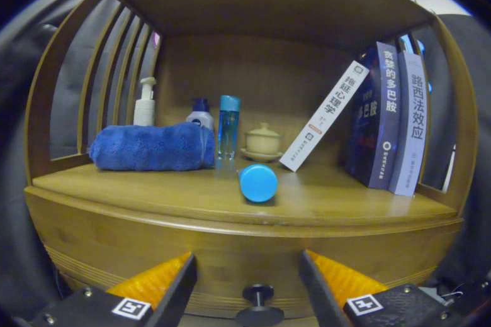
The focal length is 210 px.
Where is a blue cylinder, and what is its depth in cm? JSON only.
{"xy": [258, 183], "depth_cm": 16.3}
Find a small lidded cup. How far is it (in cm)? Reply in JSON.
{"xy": [263, 142], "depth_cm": 37.1}
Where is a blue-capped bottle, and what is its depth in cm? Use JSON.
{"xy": [200, 114], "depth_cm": 39.9}
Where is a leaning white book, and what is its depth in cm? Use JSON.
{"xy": [324, 115], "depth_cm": 29.3}
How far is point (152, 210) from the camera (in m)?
0.14
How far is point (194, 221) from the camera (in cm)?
13.9
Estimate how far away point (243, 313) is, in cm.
11.1
